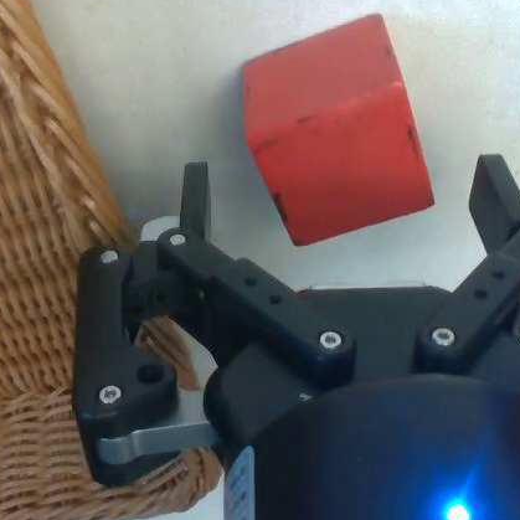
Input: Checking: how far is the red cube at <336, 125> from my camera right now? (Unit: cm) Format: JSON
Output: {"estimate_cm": 21.9}
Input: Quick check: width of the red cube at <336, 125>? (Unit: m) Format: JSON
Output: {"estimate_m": 0.047}
